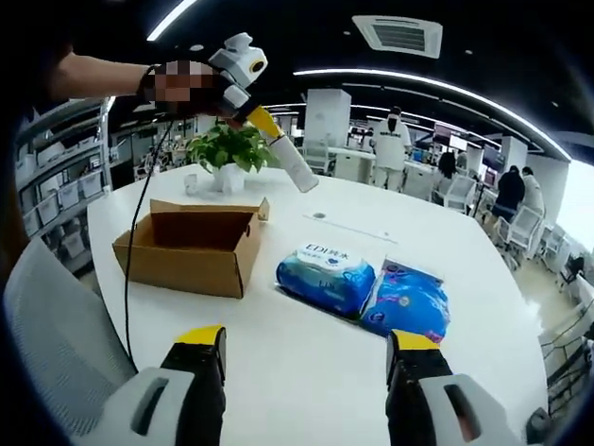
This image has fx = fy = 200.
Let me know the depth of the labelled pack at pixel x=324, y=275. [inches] 11.0
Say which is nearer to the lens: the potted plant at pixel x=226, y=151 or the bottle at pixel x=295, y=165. bottle
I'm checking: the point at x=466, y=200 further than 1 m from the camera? yes
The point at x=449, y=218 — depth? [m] 0.700
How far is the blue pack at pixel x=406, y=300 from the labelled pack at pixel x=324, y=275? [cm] 12.4
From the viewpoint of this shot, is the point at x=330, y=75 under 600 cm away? yes
